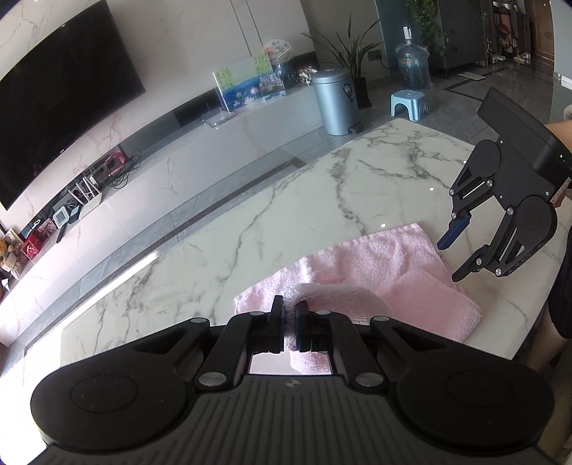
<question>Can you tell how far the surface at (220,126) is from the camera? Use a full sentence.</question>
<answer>Relative to the camera, the surface at (220,126) sits at a depth of 137.9 cm.</answer>
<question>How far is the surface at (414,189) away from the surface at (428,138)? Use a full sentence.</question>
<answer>Going straight from the surface at (414,189) to the surface at (428,138) covers 22.3 cm.</answer>
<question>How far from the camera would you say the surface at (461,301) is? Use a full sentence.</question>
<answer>The depth of the surface at (461,301) is 29.6 cm.</answer>
